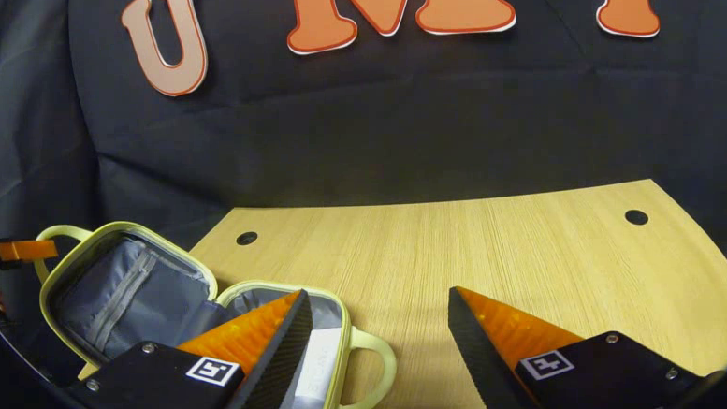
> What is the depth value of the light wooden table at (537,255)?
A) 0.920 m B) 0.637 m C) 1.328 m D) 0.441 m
D)
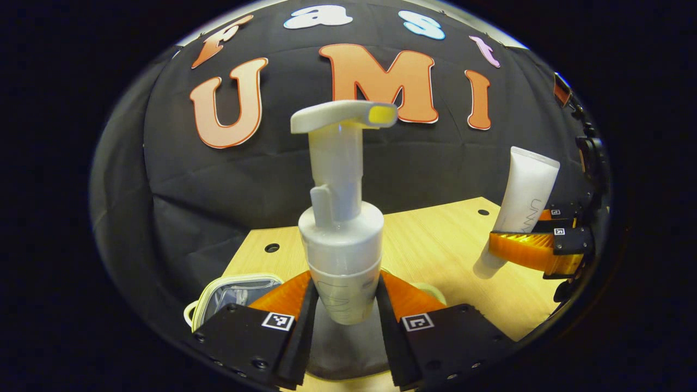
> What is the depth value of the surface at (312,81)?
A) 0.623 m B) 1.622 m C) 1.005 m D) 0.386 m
D)
